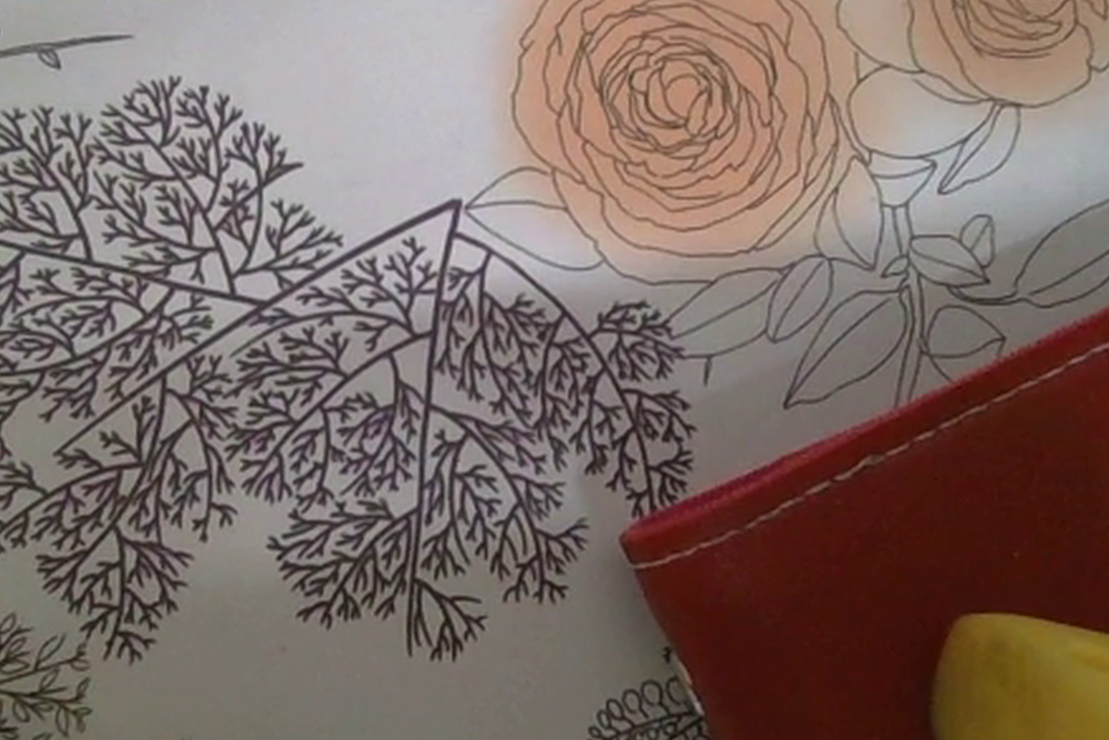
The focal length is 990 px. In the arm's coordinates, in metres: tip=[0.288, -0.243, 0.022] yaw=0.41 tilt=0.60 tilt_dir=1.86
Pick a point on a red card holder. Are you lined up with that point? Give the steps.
Red card holder: at (1057, 486)
Where the gripper would land if lowered vertically: (444, 651)
Gap right in the image ≈ 0.058 m
Gap up in the image ≈ 0.016 m
Image right, in the arm's axes = (cos(yaw), sin(yaw)) = (cos(0.41), sin(0.41)) = (0.917, 0.399)
Image up, in the arm's axes = (-sin(yaw), cos(yaw)) = (-0.399, 0.917)
Move = gap right · image right + gap up · image up = 0.058 · (0.917, 0.399) + 0.016 · (-0.399, 0.917) = (0.047, 0.038) m
Target = tip + move = (0.288, -0.243) + (0.047, 0.038) = (0.335, -0.205) m
Distance to move = √(0.047² + 0.038²) = 0.060 m
Lined up (within 0.02 m)? 0.060 ≥ 0.02, so no
